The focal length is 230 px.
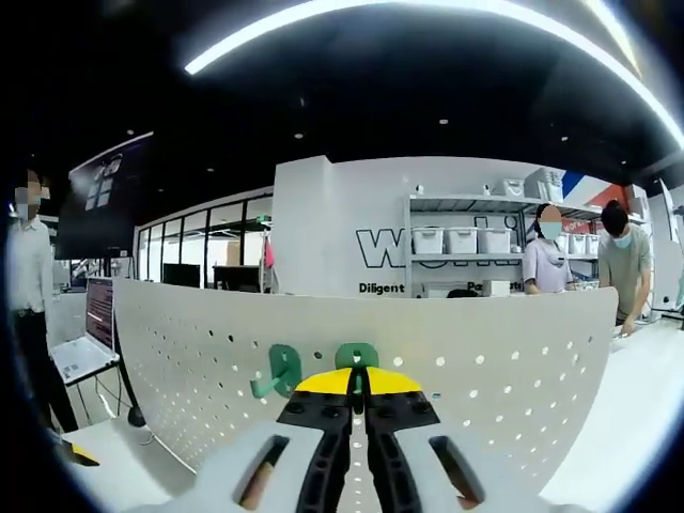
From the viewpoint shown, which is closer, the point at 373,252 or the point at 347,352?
the point at 347,352

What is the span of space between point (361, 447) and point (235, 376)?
11.7cm

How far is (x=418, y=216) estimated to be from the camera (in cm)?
247.9

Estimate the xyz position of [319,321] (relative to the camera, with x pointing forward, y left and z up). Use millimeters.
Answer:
(138, 22, -37)

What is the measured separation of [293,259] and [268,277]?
39.3 cm

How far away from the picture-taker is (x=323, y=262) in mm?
2627

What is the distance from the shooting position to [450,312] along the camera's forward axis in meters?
0.120

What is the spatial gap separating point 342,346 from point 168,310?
20.2 cm

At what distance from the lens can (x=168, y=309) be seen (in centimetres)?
18.0

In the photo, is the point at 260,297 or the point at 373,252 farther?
the point at 373,252

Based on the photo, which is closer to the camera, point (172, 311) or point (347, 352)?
point (347, 352)

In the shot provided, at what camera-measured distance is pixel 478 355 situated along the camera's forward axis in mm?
115

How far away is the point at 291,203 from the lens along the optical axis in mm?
2749

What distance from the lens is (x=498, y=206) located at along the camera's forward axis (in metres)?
2.099

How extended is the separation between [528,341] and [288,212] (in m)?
2.900

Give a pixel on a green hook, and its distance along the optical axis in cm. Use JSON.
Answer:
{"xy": [356, 356], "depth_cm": 12.5}

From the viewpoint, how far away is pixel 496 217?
90.71 inches

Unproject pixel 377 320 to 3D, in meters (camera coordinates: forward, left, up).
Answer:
(0.130, -0.014, -0.034)
